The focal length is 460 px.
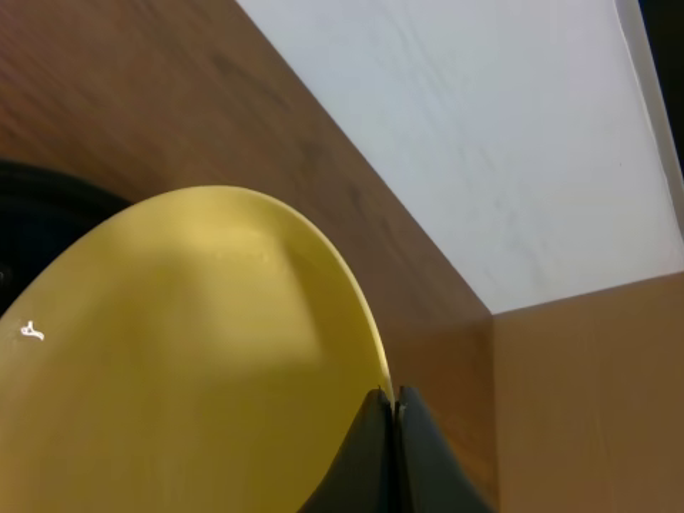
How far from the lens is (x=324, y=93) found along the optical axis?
24.12 inches

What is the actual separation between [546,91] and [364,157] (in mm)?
263

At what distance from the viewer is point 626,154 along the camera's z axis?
595mm

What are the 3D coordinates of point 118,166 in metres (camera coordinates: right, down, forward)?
(-0.167, -0.068, 0.362)

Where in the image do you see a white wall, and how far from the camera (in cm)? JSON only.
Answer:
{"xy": [499, 130], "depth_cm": 60.4}

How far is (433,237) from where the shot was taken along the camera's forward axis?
2.567 feet

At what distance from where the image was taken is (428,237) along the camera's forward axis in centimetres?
78.8

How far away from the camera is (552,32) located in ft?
1.634

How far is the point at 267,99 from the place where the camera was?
21.19 inches

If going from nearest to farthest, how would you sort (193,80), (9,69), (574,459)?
(9,69), (193,80), (574,459)

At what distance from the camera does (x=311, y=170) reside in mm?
568

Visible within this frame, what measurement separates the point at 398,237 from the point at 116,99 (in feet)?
1.402

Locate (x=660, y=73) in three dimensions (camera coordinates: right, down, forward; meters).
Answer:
(0.408, -0.235, 0.554)

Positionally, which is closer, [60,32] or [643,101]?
[60,32]

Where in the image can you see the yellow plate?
(173,358)

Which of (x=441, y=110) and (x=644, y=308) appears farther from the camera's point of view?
(x=644, y=308)

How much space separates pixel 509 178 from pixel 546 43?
0.662 ft

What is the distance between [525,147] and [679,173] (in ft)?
0.716

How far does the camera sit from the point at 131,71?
398 mm
